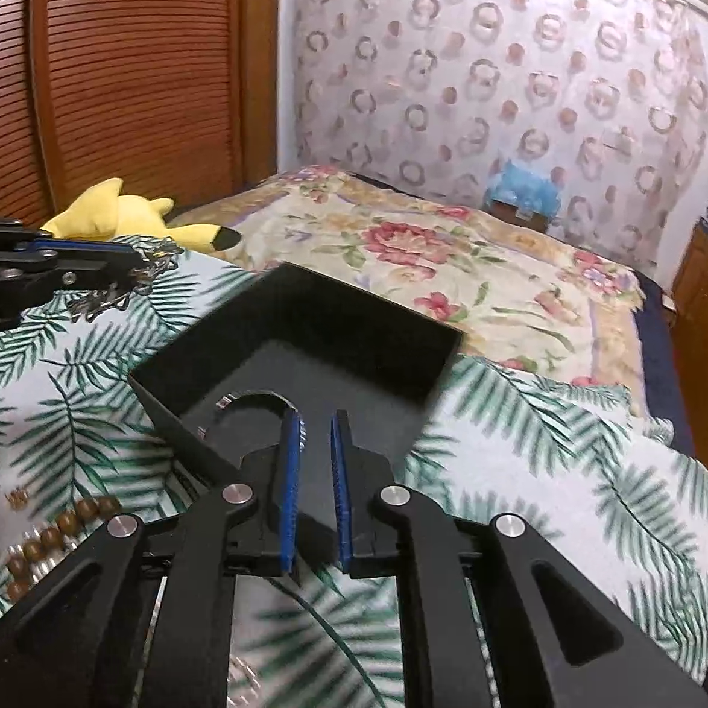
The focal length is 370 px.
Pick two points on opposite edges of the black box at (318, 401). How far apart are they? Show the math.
Real size ~ 13.8 cm
Endpoints: (200, 320), (403, 459)
Size in pixels = sqrt((403 - 200)**2 + (459 - 320)**2) = 246 px
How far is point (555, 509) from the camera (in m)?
0.160
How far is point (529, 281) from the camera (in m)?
0.889
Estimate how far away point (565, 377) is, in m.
0.609
